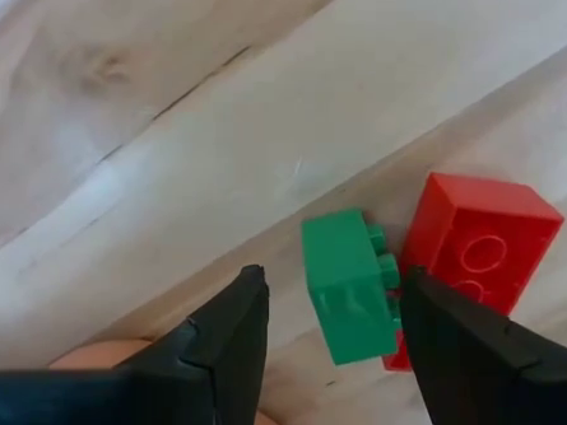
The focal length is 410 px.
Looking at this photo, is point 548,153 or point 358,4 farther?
point 548,153

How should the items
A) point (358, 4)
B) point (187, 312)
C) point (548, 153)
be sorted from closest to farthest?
1. point (358, 4)
2. point (548, 153)
3. point (187, 312)

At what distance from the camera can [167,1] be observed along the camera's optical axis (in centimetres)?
9.7

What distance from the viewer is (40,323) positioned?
150 mm

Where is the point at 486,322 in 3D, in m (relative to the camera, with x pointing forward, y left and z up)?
(0.072, -0.036, -0.020)

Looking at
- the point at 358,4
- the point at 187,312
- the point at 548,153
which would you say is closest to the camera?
the point at 358,4

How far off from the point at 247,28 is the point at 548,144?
9.2 cm

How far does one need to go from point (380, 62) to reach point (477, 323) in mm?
68

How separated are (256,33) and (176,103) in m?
0.028

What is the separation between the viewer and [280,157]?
0.118 meters

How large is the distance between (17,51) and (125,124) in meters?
0.029

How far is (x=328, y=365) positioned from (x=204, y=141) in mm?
105

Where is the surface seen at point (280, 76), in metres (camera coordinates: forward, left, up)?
(0.106, 0.001, 0.035)

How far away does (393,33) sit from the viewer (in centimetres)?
10.1

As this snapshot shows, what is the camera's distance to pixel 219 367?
0.203 feet

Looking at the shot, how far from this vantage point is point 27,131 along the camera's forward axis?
112 millimetres

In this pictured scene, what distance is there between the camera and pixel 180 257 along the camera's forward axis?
0.136m

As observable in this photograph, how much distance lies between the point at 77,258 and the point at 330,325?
0.085 m

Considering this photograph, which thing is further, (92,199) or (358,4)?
(92,199)

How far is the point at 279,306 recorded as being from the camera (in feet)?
0.488

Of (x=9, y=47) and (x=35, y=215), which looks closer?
(x=9, y=47)

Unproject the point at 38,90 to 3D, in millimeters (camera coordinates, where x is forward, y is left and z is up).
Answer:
(107, 62, 31)

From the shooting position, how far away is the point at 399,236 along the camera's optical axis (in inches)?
5.25
